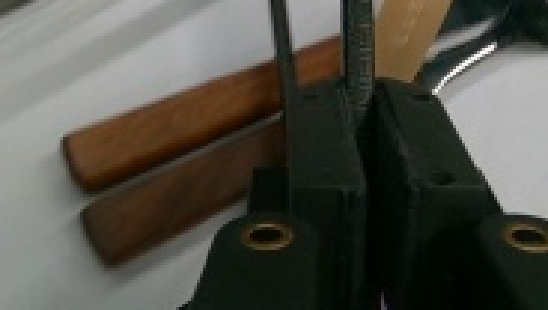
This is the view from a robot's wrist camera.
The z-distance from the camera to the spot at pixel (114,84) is 186 mm.
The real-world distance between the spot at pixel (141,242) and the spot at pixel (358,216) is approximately 91 mm.
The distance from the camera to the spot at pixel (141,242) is 157 mm.
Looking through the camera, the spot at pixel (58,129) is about 178 mm away.
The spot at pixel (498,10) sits 208 mm from the camera.
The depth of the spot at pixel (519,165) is 186 mm.
